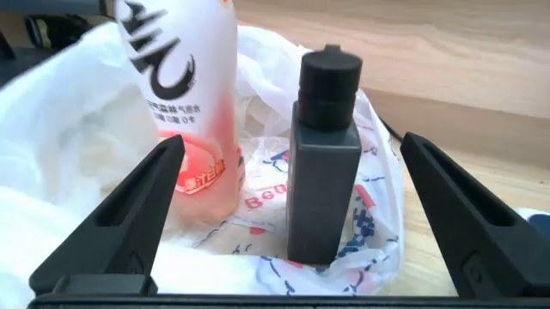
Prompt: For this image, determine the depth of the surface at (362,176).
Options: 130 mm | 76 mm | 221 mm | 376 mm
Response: 221 mm

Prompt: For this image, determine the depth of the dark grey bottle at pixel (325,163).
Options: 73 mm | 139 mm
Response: 139 mm

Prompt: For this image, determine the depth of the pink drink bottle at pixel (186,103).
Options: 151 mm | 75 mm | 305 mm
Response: 151 mm

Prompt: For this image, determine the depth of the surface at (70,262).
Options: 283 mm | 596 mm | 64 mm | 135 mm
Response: 64 mm

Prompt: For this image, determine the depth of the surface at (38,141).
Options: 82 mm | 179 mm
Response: 179 mm

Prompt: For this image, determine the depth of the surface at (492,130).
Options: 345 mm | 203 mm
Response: 345 mm

